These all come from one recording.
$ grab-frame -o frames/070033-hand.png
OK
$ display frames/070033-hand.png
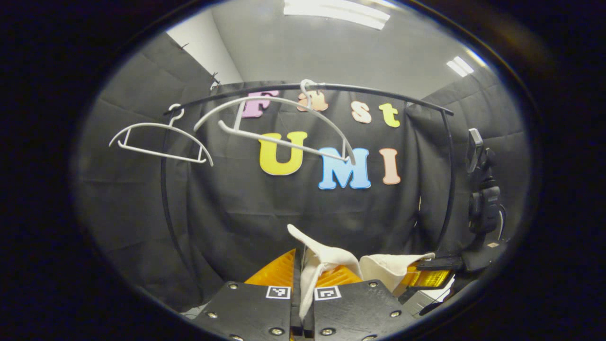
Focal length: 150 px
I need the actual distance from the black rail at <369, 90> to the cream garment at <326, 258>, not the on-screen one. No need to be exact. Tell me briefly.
Looks like 45 centimeters.

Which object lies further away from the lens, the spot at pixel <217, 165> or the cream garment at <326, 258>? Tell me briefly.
The spot at pixel <217, 165> is more distant.

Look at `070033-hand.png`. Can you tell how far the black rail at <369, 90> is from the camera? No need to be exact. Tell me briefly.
Maybe 34 centimeters.

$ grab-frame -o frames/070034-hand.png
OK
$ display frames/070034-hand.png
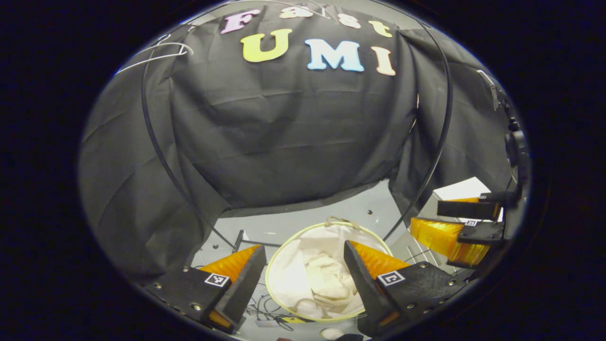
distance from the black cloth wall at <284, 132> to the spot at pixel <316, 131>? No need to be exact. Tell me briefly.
20 centimeters

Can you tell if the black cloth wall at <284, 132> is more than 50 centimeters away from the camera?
Yep

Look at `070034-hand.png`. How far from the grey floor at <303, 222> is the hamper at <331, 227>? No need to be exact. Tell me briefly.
roughly 68 centimeters

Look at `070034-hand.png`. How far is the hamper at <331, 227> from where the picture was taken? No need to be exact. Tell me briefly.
Around 53 centimeters.

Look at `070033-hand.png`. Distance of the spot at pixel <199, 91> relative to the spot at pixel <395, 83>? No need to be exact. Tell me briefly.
296 centimeters or so.

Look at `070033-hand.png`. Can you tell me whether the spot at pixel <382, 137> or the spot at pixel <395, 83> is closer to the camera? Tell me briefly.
Looks like the spot at pixel <382, 137>.

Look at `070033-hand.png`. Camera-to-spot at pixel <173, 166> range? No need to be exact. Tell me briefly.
It's 72 centimeters away.

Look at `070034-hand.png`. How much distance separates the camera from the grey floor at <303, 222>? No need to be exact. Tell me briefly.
It's roughly 116 centimeters from the lens.

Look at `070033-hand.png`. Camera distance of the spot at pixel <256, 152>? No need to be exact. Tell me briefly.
That's 100 centimeters.

